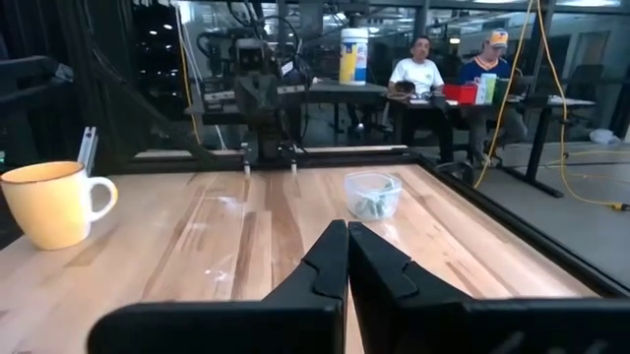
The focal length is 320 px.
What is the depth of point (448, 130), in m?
2.84
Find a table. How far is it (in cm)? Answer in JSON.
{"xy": [285, 236], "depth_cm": 47.6}
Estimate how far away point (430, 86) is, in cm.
267.5
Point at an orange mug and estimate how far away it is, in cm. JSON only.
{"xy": [51, 203], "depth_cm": 40.5}
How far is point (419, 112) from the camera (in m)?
2.66
